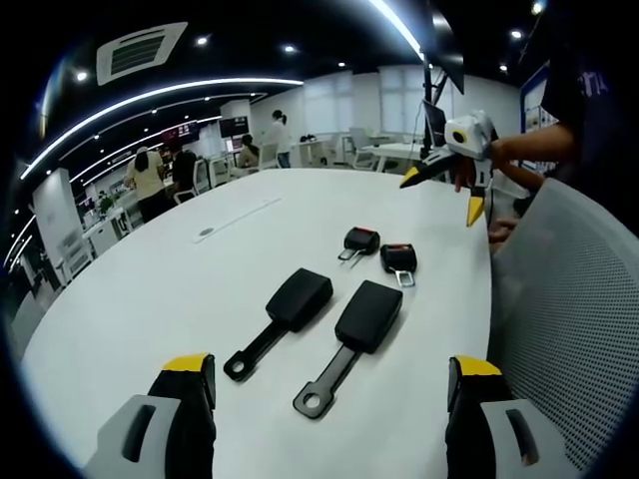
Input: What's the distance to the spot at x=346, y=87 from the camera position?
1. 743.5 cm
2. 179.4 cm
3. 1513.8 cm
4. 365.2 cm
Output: 4. 365.2 cm
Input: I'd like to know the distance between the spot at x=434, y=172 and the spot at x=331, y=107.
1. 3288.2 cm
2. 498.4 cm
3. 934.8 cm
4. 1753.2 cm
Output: 2. 498.4 cm
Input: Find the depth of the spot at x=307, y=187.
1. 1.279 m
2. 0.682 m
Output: 2. 0.682 m
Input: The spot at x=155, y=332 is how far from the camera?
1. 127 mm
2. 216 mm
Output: 2. 216 mm
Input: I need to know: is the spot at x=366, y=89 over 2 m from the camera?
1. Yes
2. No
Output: 1. Yes
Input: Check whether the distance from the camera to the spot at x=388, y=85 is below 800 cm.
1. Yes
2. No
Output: 1. Yes
